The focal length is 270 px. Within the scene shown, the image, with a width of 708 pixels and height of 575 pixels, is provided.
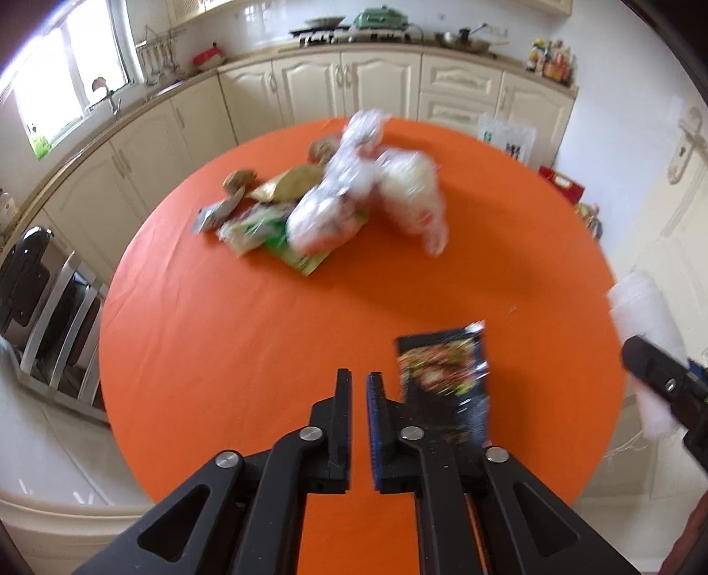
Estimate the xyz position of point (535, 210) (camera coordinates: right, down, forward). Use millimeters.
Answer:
(210, -106, 264)

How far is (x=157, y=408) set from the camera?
168mm

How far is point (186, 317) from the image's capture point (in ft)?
0.689

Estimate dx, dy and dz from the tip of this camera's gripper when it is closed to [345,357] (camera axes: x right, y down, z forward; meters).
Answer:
(-0.005, 0.002, 0.056)

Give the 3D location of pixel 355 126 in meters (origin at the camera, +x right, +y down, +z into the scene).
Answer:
(0.002, -0.187, 0.259)

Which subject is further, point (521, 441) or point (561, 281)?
point (561, 281)

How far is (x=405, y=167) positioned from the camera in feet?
0.632

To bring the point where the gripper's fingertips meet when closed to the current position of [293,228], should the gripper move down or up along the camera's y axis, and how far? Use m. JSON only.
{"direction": "up", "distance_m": 0.087}

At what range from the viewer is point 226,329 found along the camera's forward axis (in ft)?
0.662

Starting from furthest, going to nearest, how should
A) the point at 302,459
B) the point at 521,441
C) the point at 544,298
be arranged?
the point at 544,298 > the point at 521,441 > the point at 302,459

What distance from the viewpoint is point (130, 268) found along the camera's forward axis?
0.812ft

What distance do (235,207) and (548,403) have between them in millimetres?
350

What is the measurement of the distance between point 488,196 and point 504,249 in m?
0.082

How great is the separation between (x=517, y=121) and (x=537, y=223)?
1374mm

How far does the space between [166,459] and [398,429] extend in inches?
7.09

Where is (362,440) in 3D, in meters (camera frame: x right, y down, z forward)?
(0.005, 0.085, 0.158)

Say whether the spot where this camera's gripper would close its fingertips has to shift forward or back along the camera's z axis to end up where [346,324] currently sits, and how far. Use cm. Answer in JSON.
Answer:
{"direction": "forward", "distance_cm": 6.9}

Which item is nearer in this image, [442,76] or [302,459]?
[302,459]

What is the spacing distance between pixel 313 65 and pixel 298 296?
1.649m

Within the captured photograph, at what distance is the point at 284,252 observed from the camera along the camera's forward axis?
224 millimetres

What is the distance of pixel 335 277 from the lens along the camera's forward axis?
8.72 inches

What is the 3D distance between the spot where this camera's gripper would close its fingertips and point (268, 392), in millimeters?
77

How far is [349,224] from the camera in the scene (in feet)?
0.647

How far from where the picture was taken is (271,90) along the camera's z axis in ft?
4.435

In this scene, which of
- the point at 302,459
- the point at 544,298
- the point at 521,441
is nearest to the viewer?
the point at 302,459

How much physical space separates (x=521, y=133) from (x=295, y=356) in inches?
61.79

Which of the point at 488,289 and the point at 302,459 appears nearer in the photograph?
the point at 302,459
